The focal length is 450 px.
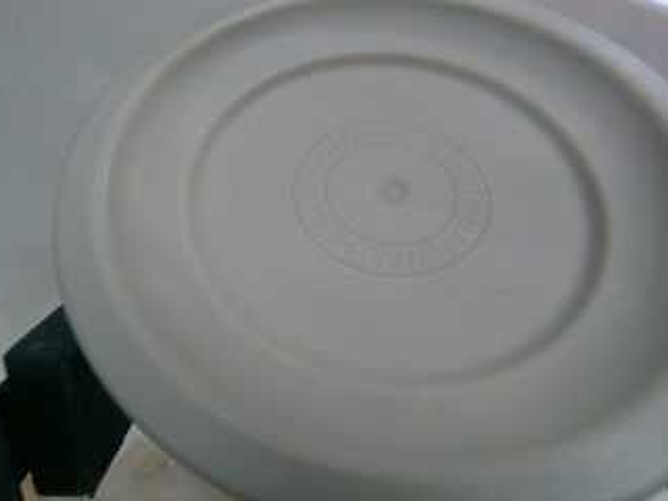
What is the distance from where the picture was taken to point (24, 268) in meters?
0.123

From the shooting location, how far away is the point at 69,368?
0.202ft

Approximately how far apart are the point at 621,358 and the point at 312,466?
48 millimetres

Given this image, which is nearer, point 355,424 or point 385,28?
point 355,424

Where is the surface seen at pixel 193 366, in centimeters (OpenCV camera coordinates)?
(-1.9, 1.6, 6.1)

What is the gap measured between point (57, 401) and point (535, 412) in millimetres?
66

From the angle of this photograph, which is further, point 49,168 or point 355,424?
point 49,168

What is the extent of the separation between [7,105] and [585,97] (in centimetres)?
12.5

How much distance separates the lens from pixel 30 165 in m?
0.112

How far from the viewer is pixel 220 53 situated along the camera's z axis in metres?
0.090

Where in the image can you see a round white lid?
(393, 259)

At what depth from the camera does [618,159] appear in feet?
0.283

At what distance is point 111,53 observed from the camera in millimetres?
116

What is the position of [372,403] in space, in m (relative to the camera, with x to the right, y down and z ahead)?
(0.005, 0.021, 0.062)

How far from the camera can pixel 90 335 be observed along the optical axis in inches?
2.39

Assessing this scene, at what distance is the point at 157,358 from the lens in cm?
6.1

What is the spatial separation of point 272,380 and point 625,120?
0.081m

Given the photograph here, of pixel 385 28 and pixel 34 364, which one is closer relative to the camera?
pixel 34 364
